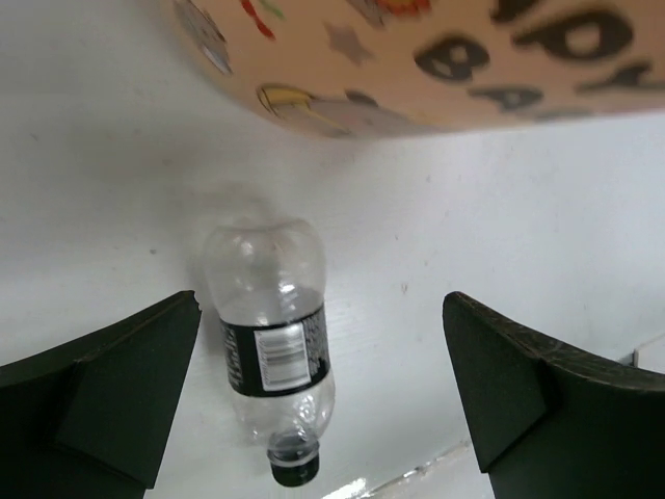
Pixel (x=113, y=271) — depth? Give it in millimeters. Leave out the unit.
207
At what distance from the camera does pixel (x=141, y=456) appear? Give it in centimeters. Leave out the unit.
10.8
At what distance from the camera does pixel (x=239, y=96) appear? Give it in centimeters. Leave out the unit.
19.8
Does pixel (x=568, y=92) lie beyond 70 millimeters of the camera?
Yes.
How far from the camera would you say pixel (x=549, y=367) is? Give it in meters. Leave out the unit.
0.077
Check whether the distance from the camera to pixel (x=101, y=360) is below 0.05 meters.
No.
